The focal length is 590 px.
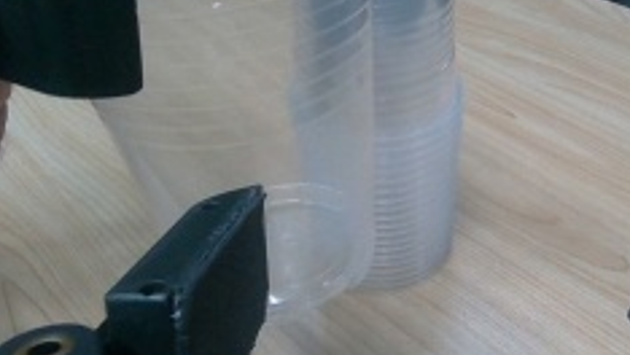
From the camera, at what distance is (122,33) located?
0.091 m

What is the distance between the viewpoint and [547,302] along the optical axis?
0.259 meters

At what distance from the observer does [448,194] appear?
250mm

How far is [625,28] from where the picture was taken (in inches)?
17.20

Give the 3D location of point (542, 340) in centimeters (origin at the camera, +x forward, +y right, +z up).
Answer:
(24.4, 10.0, -7.2)

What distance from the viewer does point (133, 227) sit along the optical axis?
1.063 ft

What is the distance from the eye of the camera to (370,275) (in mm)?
266

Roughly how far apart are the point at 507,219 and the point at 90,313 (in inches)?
8.24

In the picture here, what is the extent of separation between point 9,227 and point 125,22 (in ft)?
0.924

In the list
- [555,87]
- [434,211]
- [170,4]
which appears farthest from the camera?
[555,87]

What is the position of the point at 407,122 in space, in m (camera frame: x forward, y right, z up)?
(0.211, 0.034, 0.020)

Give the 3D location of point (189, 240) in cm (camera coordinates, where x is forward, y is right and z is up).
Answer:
(8.2, -1.6, -0.9)

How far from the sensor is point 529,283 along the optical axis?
0.878ft

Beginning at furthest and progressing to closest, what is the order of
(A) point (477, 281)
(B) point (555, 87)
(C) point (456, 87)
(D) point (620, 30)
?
(D) point (620, 30), (B) point (555, 87), (A) point (477, 281), (C) point (456, 87)

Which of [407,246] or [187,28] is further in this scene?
[407,246]

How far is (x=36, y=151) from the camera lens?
382 mm

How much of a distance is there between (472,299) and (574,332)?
48 millimetres

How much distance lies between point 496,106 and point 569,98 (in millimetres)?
51

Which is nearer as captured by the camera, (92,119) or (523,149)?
(523,149)

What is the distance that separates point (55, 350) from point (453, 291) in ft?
0.739

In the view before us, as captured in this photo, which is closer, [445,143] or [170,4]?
[170,4]

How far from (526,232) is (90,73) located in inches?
9.83

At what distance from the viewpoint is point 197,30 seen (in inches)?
5.41
